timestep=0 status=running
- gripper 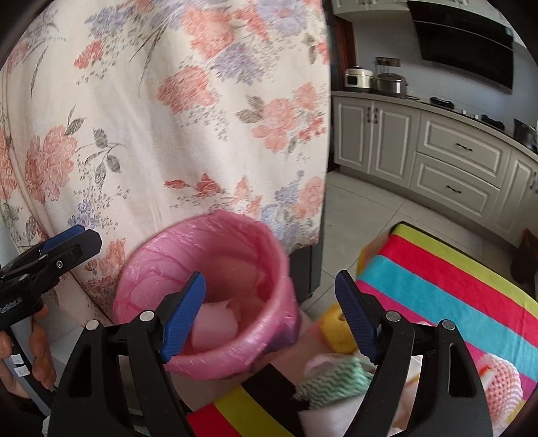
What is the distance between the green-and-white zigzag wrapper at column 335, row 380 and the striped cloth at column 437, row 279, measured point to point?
24.1 cm
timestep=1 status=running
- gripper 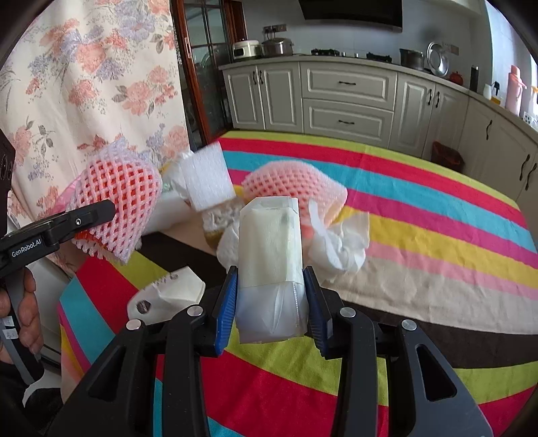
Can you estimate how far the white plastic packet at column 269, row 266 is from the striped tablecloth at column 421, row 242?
21.5 cm
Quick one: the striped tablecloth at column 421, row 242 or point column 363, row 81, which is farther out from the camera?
point column 363, row 81
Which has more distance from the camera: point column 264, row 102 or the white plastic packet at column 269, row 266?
point column 264, row 102
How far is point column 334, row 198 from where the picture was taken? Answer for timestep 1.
21.5 cm
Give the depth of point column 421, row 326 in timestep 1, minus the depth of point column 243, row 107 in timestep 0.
-17.8 cm
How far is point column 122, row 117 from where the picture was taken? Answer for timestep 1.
43.3 cm
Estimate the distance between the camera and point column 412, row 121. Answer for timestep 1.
113.3 cm
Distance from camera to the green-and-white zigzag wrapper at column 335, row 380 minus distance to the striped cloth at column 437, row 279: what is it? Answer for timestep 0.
-10.4 cm
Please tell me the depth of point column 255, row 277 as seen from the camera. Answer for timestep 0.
37.2 cm
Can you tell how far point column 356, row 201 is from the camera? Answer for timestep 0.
151.7 cm
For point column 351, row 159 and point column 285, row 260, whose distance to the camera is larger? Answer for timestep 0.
point column 351, row 159
